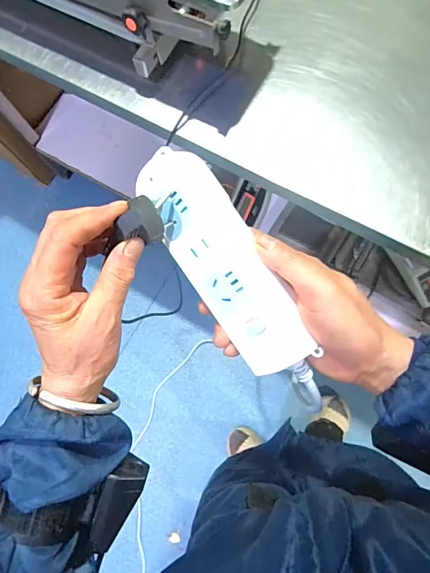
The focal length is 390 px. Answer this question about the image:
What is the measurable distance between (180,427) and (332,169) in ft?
3.02

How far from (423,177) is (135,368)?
99.0cm

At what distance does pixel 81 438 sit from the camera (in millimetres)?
251

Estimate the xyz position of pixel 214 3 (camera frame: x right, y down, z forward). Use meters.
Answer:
(0.000, -0.357, 0.486)

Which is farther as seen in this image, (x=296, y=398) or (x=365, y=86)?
(x=296, y=398)

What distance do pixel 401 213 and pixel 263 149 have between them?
0.789 ft

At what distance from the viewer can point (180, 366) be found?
1.26 metres

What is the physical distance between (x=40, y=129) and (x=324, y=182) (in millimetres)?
979

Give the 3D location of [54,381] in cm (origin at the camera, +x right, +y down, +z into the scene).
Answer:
(-10.5, 6.2, 25.2)

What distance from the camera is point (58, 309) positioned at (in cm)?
23.4

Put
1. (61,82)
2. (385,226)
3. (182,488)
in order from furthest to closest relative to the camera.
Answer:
(182,488) > (61,82) > (385,226)

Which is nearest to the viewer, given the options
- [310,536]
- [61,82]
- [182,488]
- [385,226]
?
[310,536]

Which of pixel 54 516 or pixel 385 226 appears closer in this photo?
pixel 54 516

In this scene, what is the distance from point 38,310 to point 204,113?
520mm

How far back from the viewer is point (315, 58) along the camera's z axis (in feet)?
2.13

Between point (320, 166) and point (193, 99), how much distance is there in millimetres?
241

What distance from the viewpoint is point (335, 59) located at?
64.4 cm

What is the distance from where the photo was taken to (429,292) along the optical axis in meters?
0.91

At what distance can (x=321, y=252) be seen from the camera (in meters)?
1.05

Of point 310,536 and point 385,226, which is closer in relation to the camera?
point 310,536

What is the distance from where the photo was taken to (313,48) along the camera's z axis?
0.65 metres

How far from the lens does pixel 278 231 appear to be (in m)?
1.09

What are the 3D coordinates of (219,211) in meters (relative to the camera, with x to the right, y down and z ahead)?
(0.003, -0.051, 0.261)
